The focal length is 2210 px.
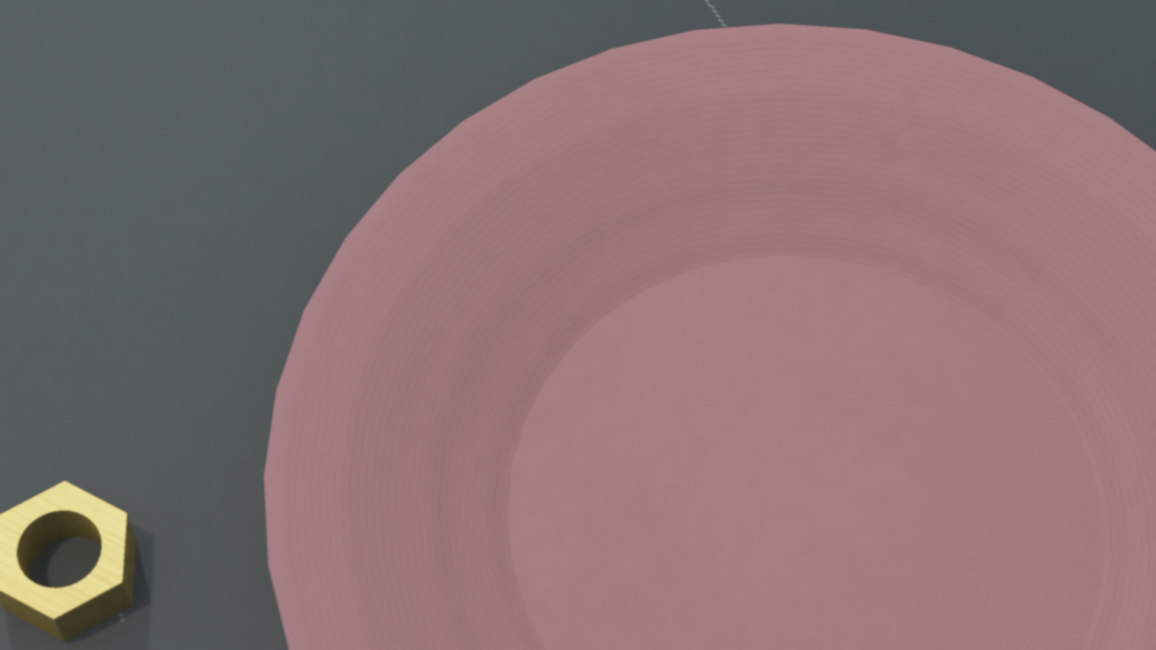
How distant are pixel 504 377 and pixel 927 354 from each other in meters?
0.069

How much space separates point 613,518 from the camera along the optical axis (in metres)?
0.341

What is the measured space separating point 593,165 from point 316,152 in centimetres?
5.0

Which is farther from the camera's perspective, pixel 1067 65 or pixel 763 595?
pixel 1067 65

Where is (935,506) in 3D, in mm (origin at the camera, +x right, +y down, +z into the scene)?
(56, 28, 343)

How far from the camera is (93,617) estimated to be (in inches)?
13.03

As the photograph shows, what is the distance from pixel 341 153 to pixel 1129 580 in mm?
147

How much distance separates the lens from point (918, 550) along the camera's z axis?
33.9cm

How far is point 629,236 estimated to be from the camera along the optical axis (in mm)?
361

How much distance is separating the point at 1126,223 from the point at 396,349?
0.119 meters

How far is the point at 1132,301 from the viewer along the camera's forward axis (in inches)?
13.88

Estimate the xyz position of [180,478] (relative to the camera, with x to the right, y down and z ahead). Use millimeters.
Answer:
(-62, 24, 346)

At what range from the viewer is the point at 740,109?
365 mm

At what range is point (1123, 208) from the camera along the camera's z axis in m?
0.356

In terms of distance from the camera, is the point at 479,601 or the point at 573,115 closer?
the point at 479,601

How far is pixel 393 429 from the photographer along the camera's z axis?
337mm

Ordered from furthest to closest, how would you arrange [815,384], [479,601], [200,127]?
[200,127]
[815,384]
[479,601]
